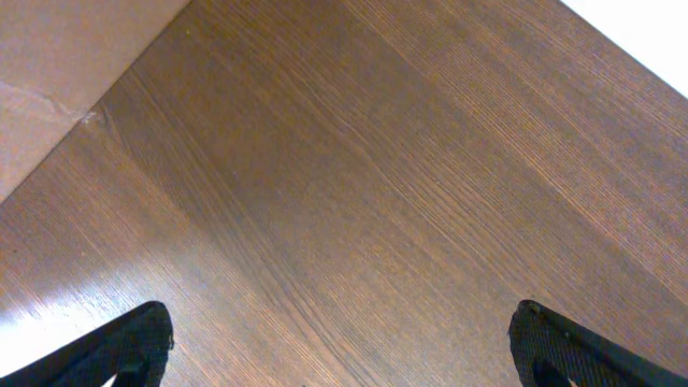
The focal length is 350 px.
Q1. Approach-axis distance from fingertips to the cardboard near x=72, y=41, please. In cm, please.
A1. 29.0

Q2. Is the cardboard near x=72, y=41 left or right of the robot hand?
A2. left

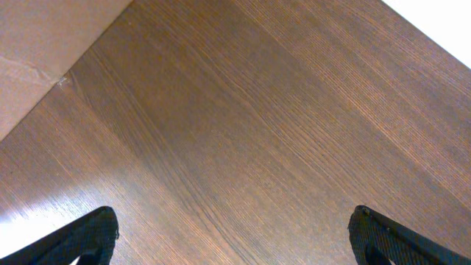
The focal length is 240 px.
Q3. Approach-axis distance from fingertips to the cardboard near x=51, y=29, please. In cm, please.
A3. 29.1

Q4. Is the cardboard near x=51, y=29 left or right of the robot hand?
A4. left

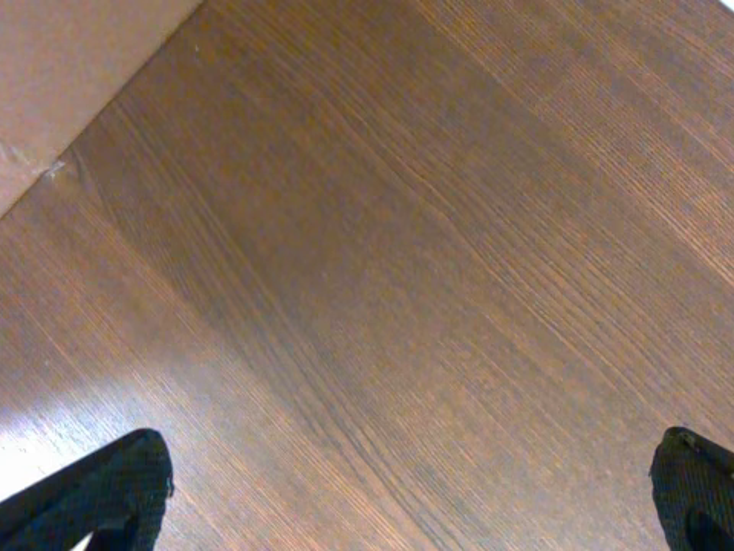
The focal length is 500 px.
Q5. Approach-axis distance from fingertips to the cardboard near x=34, y=60, please. In cm, please.
A5. 29.1

Q6. Is the cardboard near x=34, y=60 left or right of the robot hand?
A6. left

